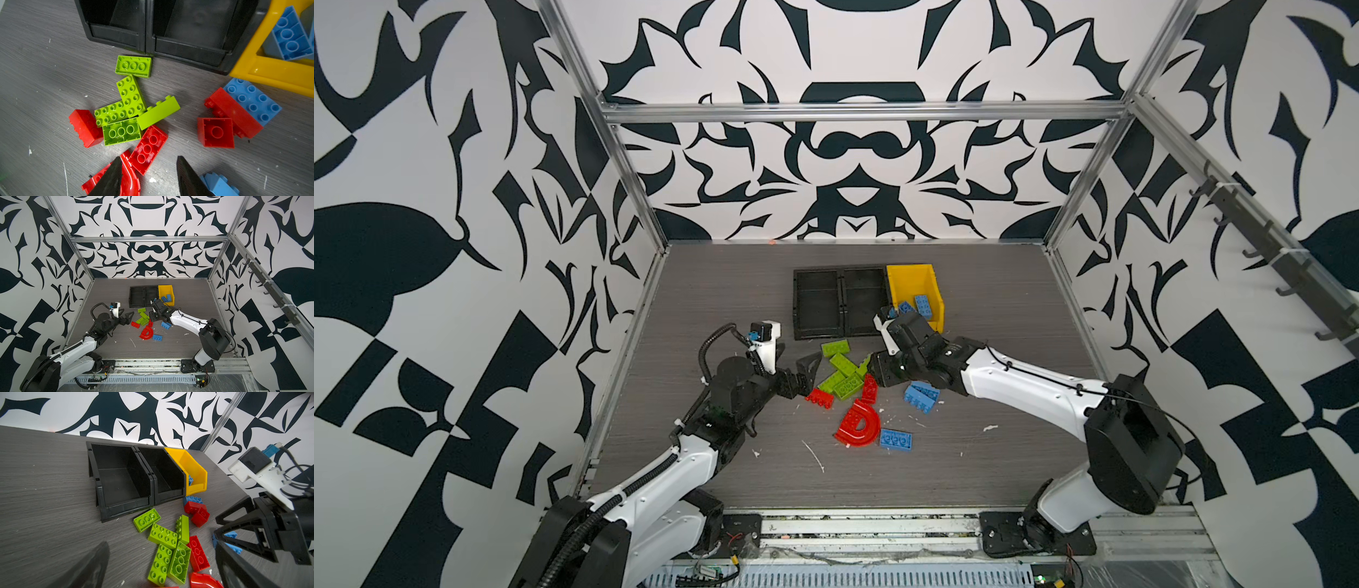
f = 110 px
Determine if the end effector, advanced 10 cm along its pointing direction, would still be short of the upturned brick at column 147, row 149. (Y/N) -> N.
